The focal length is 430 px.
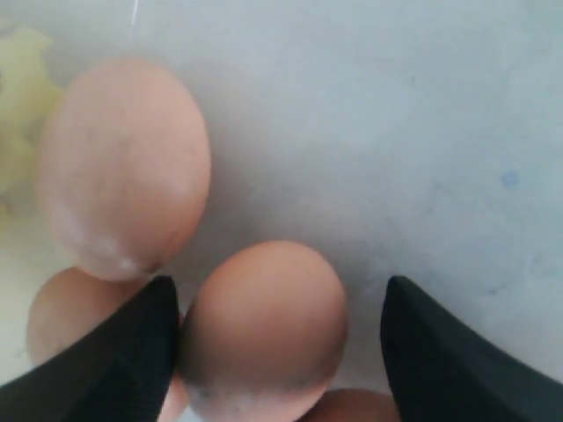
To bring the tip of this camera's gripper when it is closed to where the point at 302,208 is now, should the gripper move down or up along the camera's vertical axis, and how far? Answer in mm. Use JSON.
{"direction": "up", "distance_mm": 27}

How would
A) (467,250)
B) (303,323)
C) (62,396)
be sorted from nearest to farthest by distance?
1. (62,396)
2. (303,323)
3. (467,250)

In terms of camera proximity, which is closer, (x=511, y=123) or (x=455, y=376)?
(x=455, y=376)

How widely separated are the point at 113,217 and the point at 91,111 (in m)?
0.026

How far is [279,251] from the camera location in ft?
0.355

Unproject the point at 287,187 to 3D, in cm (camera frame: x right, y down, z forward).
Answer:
(0.2, -0.2, 13.1)

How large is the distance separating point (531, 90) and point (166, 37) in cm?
10.0

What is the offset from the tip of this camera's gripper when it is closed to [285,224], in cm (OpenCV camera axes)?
(0.2, -2.2, 1.4)

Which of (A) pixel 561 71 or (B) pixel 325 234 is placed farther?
(B) pixel 325 234

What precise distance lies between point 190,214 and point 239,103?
0.129 feet

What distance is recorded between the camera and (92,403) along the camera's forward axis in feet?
0.226

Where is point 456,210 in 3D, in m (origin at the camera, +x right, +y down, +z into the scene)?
(0.047, 0.005, 0.117)

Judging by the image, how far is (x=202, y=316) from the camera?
0.340ft

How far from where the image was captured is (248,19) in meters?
0.121

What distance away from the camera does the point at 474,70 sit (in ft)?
0.350

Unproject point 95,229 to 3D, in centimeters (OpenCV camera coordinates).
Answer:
(-4.3, 0.9, 10.2)

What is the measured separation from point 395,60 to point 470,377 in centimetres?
7.6

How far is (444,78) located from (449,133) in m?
0.014

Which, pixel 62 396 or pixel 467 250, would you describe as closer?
pixel 62 396

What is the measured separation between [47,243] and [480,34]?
0.494 ft

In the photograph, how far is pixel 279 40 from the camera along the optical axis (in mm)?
120

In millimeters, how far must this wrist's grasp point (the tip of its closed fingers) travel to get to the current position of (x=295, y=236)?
24

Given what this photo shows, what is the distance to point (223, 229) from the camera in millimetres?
142

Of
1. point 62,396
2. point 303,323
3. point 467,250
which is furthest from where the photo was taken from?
point 467,250

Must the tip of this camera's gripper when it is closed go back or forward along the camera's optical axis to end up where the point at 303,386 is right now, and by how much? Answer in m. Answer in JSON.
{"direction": "back", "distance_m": 0.021}

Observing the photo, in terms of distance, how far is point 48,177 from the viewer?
0.106 metres

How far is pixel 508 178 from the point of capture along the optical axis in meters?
0.111
